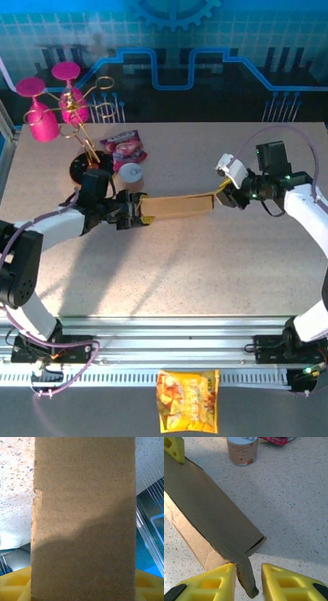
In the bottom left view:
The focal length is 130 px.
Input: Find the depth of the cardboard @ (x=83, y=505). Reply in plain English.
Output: From the lens, the cardboard @ (x=83, y=505) is about 50 millimeters away.
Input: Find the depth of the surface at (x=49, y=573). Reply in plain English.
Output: From the lens, the surface at (x=49, y=573) is about 50 millimeters away.
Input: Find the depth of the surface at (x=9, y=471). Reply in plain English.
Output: From the lens, the surface at (x=9, y=471) is about 122 millimeters away.
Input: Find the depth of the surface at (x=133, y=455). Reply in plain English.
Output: From the lens, the surface at (x=133, y=455) is about 50 millimeters away.
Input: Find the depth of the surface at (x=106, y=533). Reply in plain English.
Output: From the lens, the surface at (x=106, y=533) is about 50 millimeters away.
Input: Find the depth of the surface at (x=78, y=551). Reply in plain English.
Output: From the lens, the surface at (x=78, y=551) is about 50 millimeters away.
